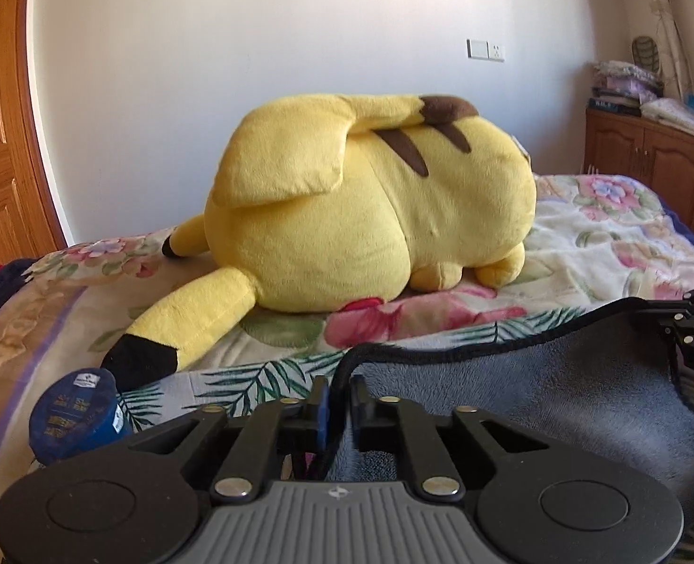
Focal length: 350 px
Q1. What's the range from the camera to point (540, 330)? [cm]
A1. 26.4 cm

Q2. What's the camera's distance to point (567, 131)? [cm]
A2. 127.2 cm

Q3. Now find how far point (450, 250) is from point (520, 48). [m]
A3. 1.347 m

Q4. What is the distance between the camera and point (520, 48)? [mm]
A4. 1087 mm

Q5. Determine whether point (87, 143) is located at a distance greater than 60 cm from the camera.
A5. yep

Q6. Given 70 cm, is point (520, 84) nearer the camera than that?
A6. nope

